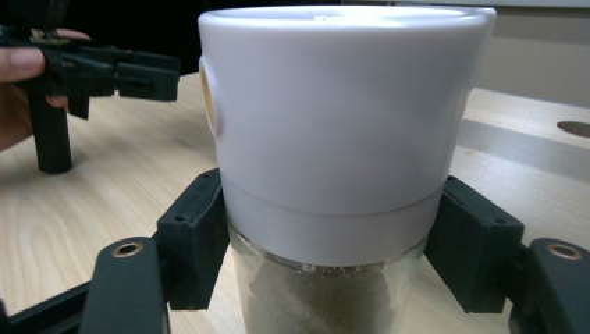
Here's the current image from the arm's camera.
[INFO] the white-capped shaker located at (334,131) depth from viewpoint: 5.6 centimeters
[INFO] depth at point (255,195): 6.9 centimeters
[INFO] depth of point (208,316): 18.2 centimeters
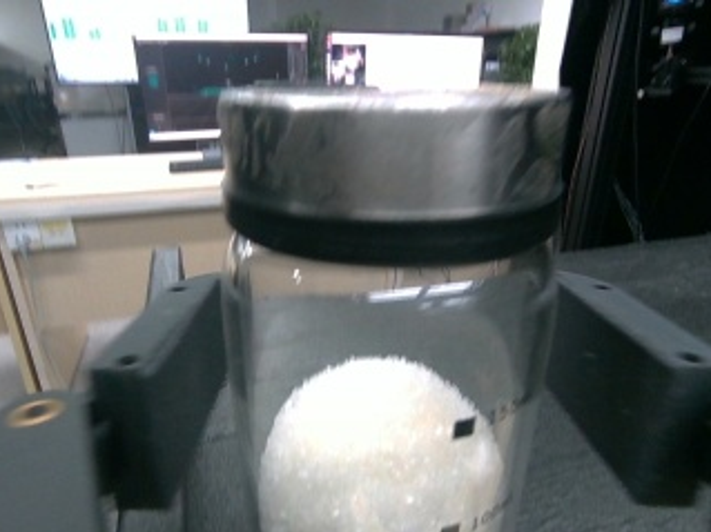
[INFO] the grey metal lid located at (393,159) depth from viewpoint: 5.8 centimeters
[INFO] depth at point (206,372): 9.1 centimeters
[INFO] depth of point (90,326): 137.3 centimeters
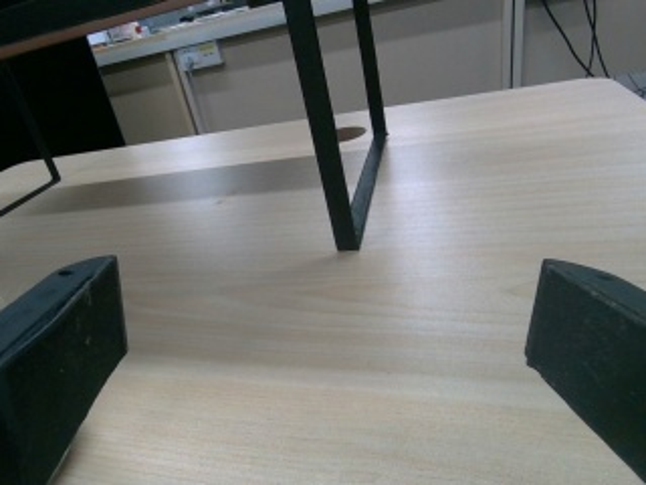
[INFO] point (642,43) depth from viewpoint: 135.9 centimeters
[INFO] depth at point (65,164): 69.8 centimeters
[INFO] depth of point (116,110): 176.1 centimeters
